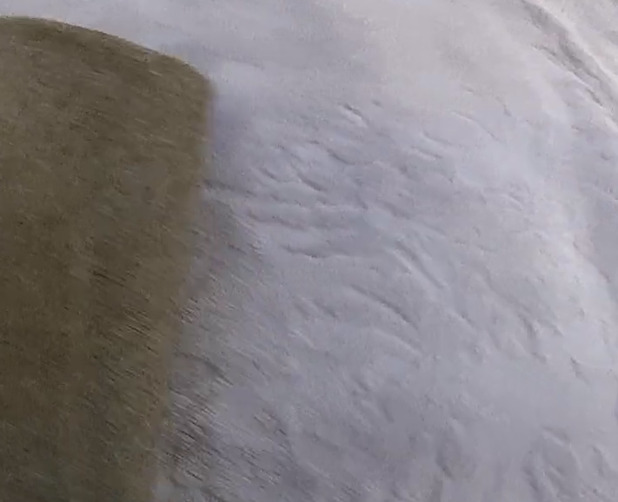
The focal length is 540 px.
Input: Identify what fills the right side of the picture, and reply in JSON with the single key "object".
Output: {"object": "wrinkled pale fabric"}
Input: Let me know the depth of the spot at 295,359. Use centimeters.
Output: Around 14.8 centimeters.
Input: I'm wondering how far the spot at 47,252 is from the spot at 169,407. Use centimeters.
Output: Roughly 5.4 centimeters in a straight line.
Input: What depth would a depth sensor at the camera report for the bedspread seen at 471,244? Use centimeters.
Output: Around 17.0 centimeters.
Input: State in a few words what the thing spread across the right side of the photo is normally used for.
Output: covering a bed or furniture
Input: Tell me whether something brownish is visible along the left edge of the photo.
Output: Yes, there is something brownish along the left edge.
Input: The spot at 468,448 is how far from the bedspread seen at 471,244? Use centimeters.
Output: Straight line: 6.3 centimeters.
